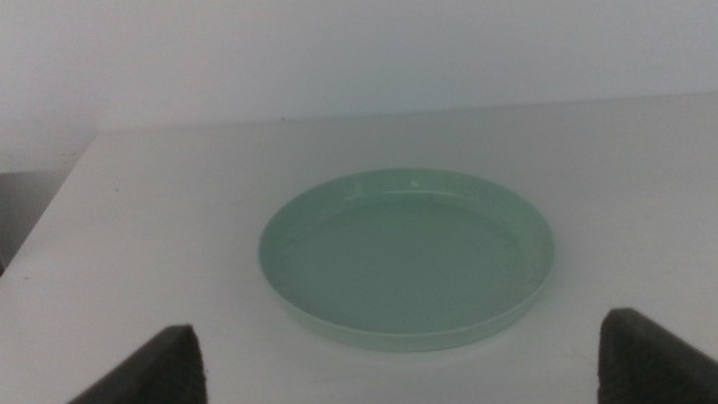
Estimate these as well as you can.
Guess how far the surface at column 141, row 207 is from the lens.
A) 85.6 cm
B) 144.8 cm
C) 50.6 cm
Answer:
C) 50.6 cm
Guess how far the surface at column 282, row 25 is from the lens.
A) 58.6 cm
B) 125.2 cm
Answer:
A) 58.6 cm
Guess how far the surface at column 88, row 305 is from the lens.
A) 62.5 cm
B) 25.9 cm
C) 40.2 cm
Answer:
C) 40.2 cm
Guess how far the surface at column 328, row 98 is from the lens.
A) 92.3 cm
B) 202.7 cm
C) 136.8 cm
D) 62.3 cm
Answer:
D) 62.3 cm
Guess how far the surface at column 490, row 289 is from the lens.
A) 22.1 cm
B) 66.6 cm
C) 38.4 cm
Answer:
C) 38.4 cm
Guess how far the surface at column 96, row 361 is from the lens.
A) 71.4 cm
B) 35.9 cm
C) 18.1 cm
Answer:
B) 35.9 cm
